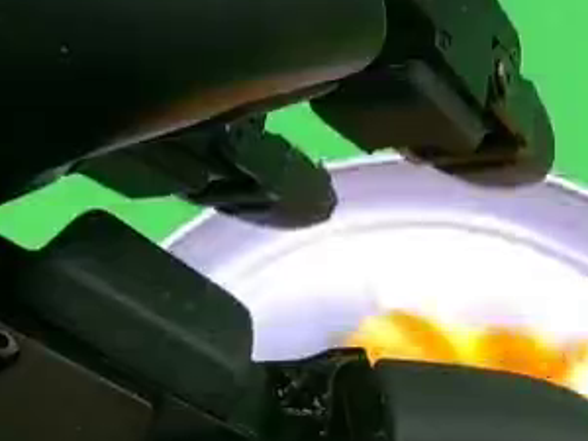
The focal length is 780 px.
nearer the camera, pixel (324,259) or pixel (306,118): Pixel (324,259).
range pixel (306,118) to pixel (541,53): 12.4 cm.
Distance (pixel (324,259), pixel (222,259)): 3.4 cm.
